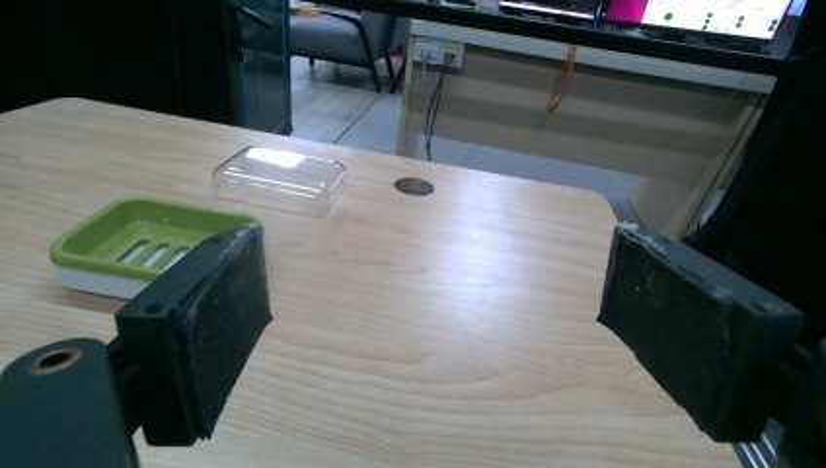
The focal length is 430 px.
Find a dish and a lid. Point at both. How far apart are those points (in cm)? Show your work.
Dish: at (125, 238), depth: about 34.6 cm
Lid: at (281, 178), depth: about 44.5 cm
Gap across the image: about 11.6 cm
Depth gap = 44.5 - 34.6 = 9.9 cm
Straight-line distance = sqrt(gap across the image^2 + depth gap^2) = sqrt(11.6^2 + 9.9^2) = 15.3 cm
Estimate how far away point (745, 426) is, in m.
0.071
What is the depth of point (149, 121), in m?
0.593
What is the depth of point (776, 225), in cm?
109.7
